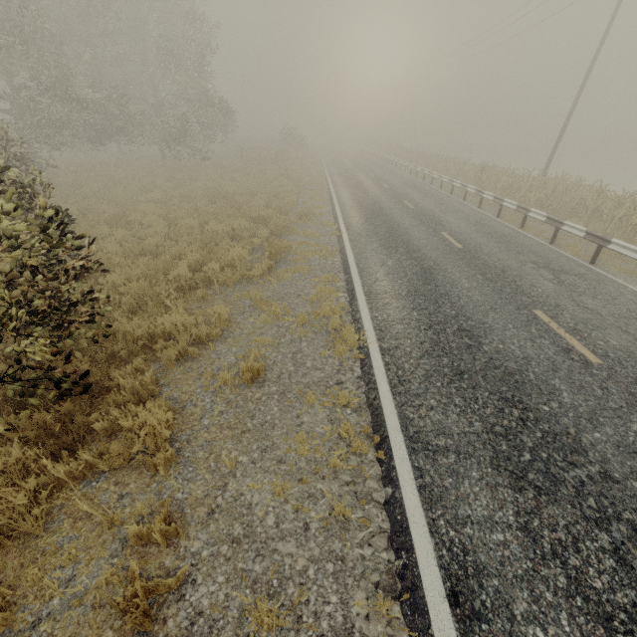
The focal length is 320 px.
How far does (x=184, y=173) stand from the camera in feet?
73.9

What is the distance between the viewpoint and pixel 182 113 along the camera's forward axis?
73.0ft

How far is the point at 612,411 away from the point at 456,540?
3129mm

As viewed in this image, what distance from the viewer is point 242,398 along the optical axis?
4648mm

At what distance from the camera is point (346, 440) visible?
160 inches

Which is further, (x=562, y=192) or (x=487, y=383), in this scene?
(x=562, y=192)

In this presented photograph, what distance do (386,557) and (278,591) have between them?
1.01 metres

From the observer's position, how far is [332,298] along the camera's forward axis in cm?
724

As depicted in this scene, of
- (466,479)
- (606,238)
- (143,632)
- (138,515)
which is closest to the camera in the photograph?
(143,632)

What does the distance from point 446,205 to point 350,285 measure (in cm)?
1136

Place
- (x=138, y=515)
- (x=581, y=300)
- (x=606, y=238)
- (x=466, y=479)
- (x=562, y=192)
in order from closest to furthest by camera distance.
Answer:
(x=138, y=515) → (x=466, y=479) → (x=581, y=300) → (x=606, y=238) → (x=562, y=192)

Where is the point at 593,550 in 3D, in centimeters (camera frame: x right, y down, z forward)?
(249, 210, 288)

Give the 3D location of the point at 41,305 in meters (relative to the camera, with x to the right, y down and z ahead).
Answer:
(-3.73, -0.18, 4.29)

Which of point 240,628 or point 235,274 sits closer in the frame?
point 240,628

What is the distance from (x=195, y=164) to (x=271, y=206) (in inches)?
604

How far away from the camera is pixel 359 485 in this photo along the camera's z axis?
357 cm

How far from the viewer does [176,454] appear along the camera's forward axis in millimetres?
3834

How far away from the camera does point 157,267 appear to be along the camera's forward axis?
825cm

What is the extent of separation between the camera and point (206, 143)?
24547 mm

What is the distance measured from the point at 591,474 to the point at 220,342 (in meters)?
5.48

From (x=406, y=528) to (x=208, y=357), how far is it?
12.6ft

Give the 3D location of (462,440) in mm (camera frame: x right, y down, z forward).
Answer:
(1765, 1496, 3908)

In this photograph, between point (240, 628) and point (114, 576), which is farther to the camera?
point (114, 576)
